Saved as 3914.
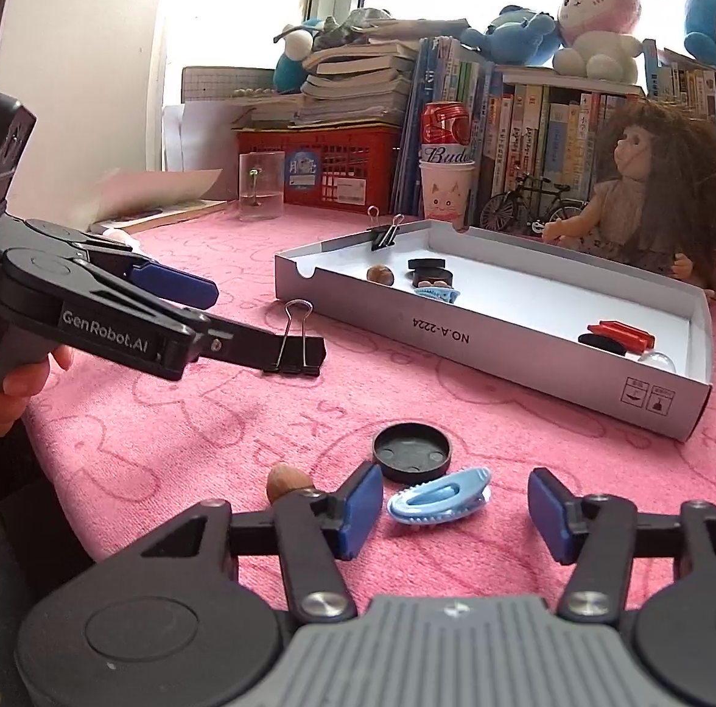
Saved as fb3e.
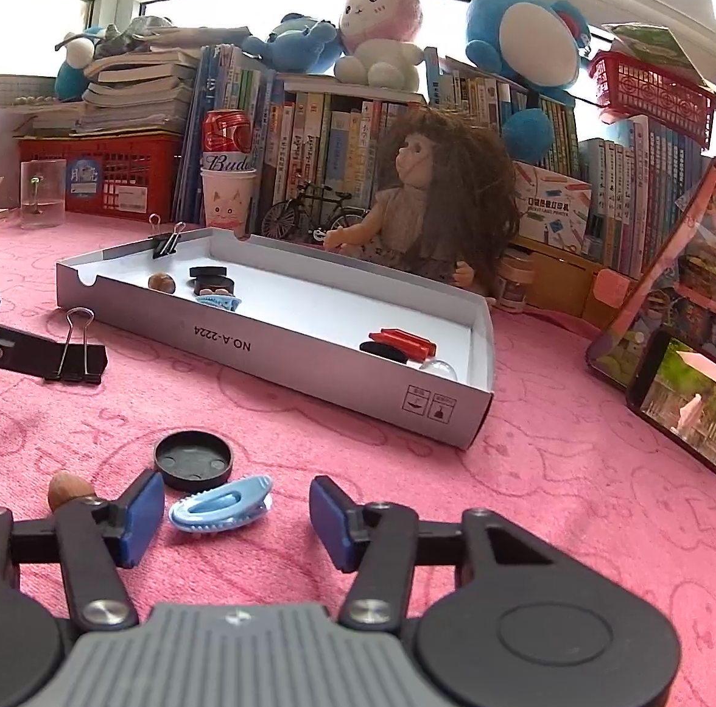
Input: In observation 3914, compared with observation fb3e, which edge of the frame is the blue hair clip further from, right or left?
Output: left
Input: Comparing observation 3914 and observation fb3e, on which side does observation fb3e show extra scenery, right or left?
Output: right
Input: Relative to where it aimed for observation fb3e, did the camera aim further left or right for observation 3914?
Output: left
